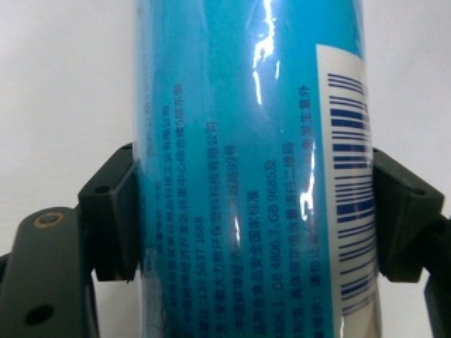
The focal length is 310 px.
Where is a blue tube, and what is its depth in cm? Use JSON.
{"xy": [254, 148], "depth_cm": 6.7}
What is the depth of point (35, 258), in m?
0.061
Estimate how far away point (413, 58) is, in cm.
16.9
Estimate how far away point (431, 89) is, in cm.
17.0
